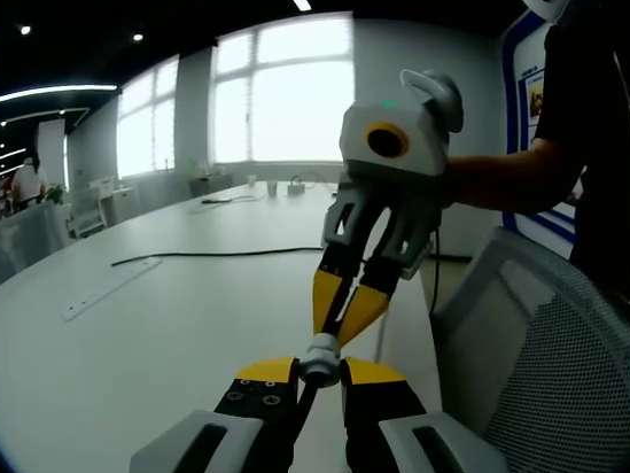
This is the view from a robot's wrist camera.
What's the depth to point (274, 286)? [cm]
41.9 centimetres.
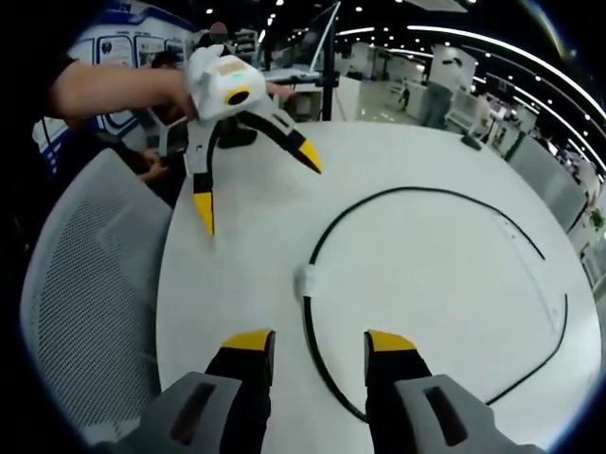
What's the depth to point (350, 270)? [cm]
21.3 centimetres.
